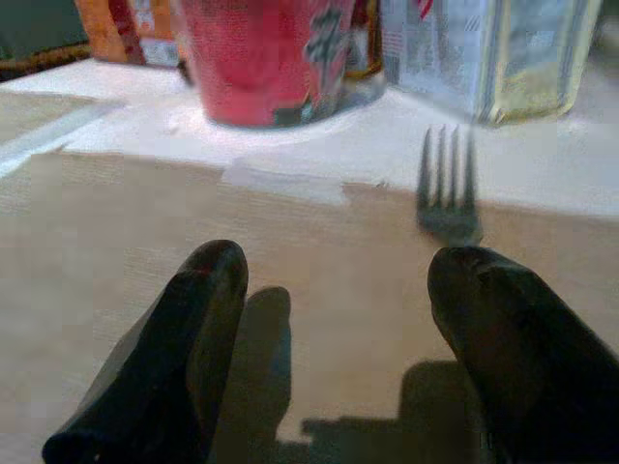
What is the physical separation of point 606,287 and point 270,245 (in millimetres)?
116

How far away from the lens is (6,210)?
18.0cm

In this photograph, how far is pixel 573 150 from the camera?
221mm

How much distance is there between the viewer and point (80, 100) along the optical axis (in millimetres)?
328

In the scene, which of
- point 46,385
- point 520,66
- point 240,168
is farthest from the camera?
point 520,66

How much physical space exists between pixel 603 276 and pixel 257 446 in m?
0.122

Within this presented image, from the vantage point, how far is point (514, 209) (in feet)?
0.552

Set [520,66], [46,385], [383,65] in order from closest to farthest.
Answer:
[46,385]
[520,66]
[383,65]

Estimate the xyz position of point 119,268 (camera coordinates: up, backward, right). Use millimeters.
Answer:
(-15, -143, -70)

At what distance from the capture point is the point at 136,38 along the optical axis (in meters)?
0.418

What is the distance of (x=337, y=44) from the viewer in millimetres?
248

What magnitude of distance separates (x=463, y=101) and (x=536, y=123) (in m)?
0.050

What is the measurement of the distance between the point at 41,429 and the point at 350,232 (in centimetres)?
11.3

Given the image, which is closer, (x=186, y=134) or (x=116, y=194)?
(x=116, y=194)

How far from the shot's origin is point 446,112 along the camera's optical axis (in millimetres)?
283

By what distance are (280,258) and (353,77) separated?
0.271 metres

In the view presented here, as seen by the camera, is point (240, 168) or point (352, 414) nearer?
point (352, 414)

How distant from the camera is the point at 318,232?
0.157m

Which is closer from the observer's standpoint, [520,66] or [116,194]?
[116,194]

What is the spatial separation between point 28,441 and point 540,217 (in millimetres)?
186

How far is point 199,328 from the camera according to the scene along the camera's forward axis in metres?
0.067

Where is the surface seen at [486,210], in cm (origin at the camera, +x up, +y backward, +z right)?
(0.7, -16.8, 7.7)

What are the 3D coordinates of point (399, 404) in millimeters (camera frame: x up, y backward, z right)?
(-44, -96, 22)
